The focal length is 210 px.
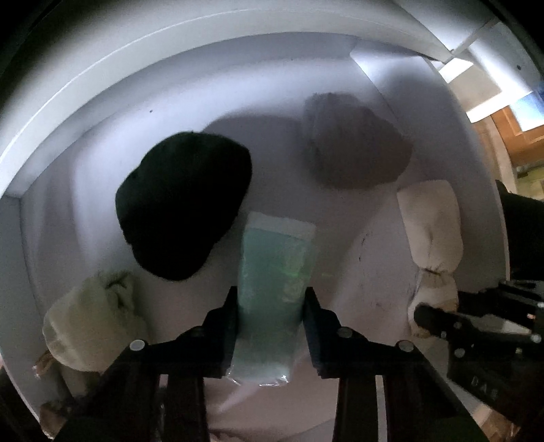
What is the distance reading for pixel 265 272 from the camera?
105 millimetres

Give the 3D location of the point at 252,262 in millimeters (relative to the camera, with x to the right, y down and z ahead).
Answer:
(-9, 13, 105)

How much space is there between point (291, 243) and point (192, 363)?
72mm

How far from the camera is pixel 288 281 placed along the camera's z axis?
106 millimetres

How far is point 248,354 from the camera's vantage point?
0.106 metres

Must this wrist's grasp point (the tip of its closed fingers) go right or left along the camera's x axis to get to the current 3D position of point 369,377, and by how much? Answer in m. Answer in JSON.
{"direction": "right", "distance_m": 0.034}

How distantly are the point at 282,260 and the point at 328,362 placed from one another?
5.5 cm

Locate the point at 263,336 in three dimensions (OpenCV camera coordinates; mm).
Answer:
(-4, 55, 106)

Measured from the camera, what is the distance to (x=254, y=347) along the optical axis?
4.18 inches

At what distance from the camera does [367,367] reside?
0.059 meters

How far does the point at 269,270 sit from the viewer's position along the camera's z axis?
0.345ft

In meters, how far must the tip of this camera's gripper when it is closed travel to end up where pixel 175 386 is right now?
0.087

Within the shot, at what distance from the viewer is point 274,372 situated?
10.6cm

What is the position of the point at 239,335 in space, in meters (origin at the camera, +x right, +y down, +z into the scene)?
(-0.017, 0.055, 0.106)

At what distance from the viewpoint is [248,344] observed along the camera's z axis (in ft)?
0.348

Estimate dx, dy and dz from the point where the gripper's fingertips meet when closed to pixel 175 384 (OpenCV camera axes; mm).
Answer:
(-31, 15, -79)

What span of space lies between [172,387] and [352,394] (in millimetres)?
58

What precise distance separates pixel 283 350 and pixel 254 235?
67mm

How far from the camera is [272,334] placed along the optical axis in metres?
0.106
